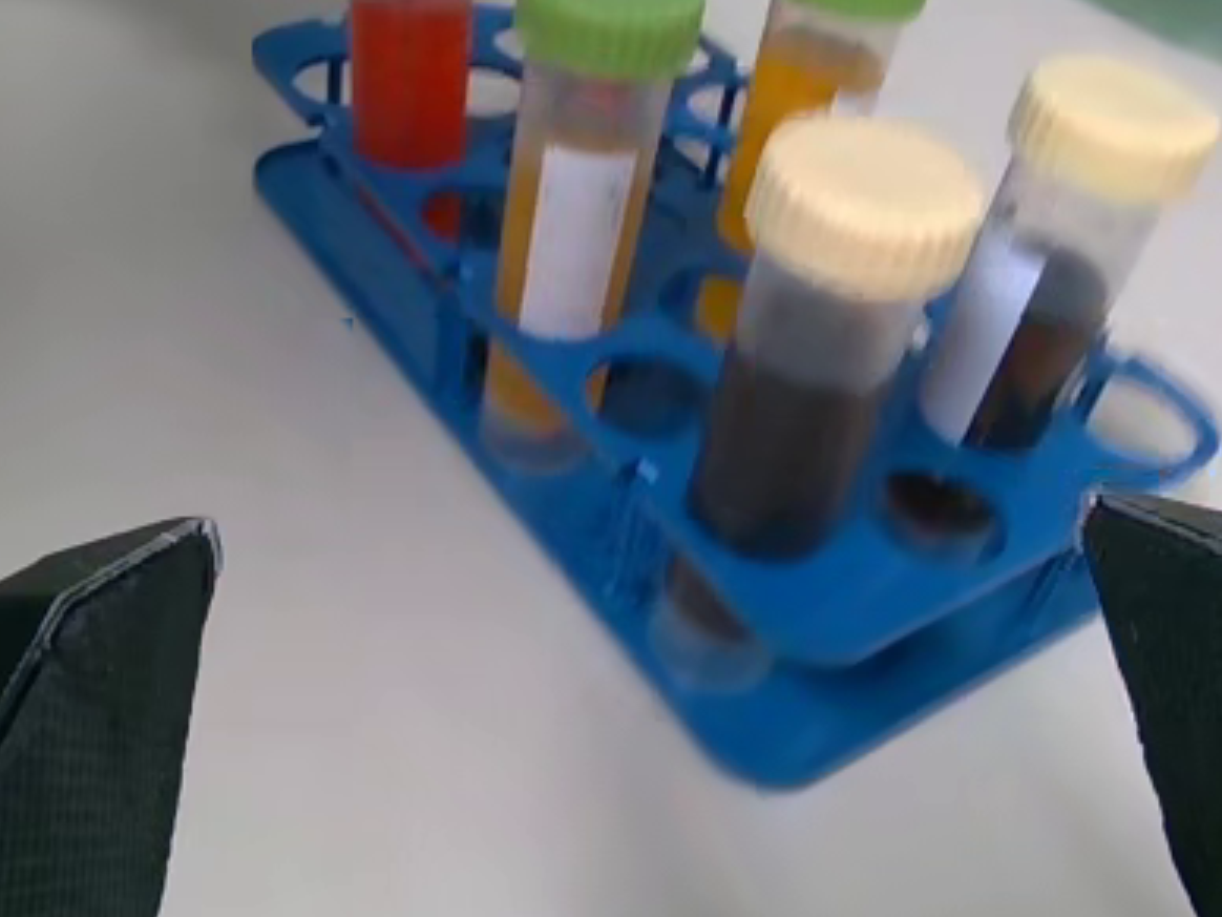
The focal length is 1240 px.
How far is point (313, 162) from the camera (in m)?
0.367
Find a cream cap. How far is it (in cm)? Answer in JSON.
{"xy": [864, 203], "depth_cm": 17.7}
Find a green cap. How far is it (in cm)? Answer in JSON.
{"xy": [606, 11], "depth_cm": 21.4}
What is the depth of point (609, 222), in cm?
24.5
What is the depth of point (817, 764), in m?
0.243
